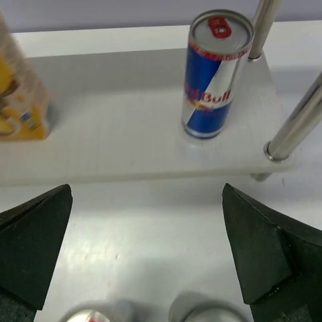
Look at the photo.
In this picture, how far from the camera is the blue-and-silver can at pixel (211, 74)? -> approximately 8.6 in
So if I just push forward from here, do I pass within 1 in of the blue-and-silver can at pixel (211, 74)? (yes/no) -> no
